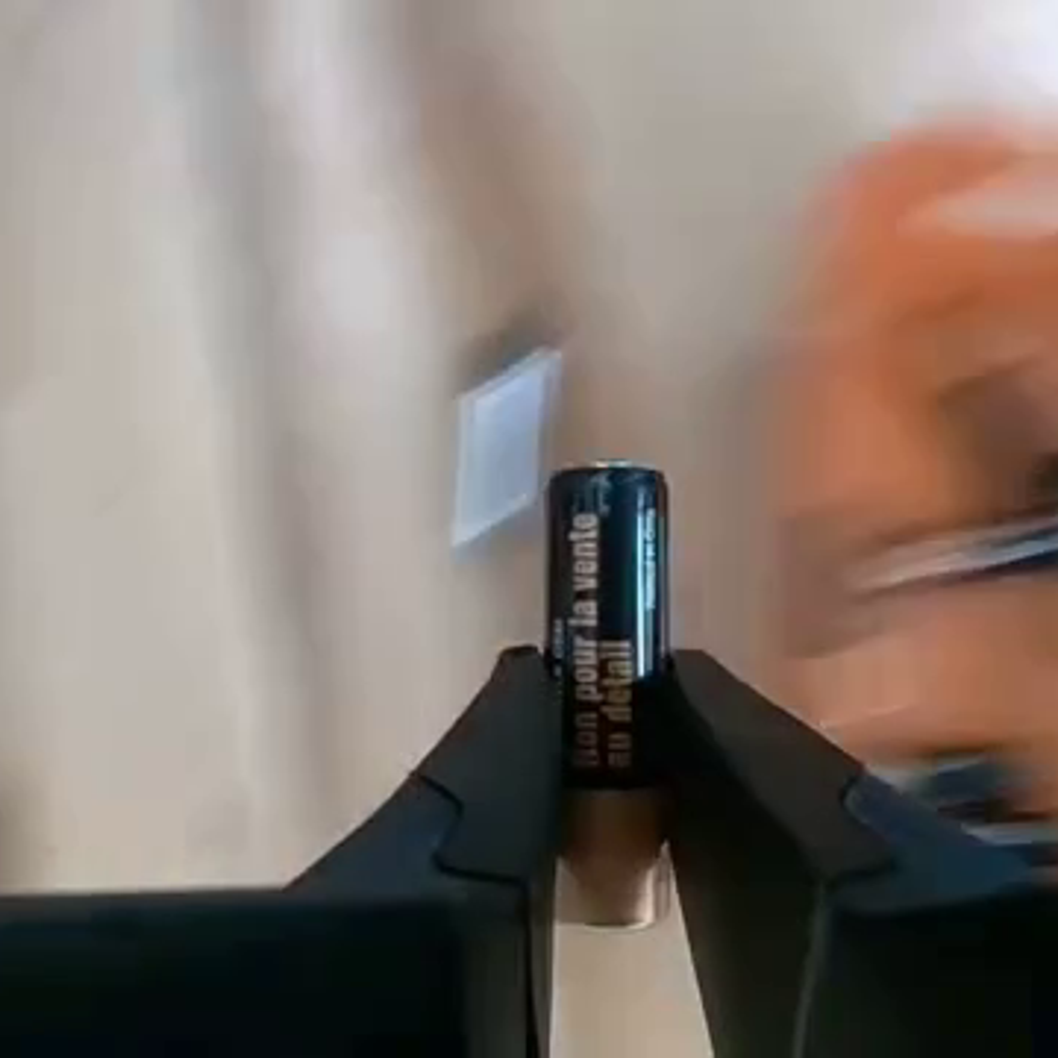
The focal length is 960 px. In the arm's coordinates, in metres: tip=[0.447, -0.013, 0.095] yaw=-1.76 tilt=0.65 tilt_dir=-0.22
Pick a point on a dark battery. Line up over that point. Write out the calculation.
Dark battery: at (603, 624)
Going straight down, the gripper lands at: (614, 695)
Error right in the picture ≈ -0.002 m
Error up in the picture ≈ 0.005 m
Picture right, in the arm's axes = (cos(yaw), sin(yaw)) = (cos(-1.76), sin(-1.76)) = (-0.188, -0.982)
Picture up, in the arm's axes = (-sin(yaw), cos(yaw)) = (0.982, -0.188)
Move = error right * picture right + error up * picture up = -0.002 * (-0.188, -0.982) + 0.005 * (0.982, -0.188) = (0.005, 0.001) m
Target = tip + move = (0.447, -0.013) + (0.005, 0.001) = (0.452, -0.012) m
Distance to move = sqrt(0.005^2 + 0.001^2) = 0.005 m
Lined up to begin with (within 0.02 m)? 0.005 < 0.02, so yes
